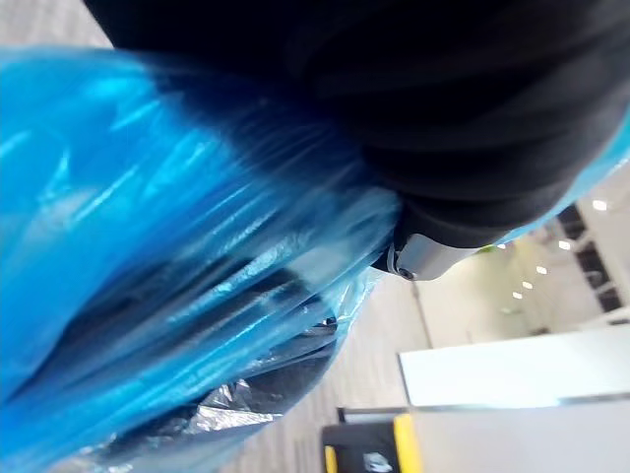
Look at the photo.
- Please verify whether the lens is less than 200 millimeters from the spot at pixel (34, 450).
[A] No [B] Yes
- B
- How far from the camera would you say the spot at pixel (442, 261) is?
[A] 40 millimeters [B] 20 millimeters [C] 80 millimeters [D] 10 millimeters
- C
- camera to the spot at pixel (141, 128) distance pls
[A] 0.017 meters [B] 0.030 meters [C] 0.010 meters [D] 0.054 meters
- D
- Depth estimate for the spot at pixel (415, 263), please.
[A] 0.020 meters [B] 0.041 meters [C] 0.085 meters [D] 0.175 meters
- C
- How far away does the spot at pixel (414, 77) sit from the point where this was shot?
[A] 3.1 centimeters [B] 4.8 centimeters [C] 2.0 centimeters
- B
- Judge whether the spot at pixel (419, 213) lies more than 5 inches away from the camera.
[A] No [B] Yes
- A
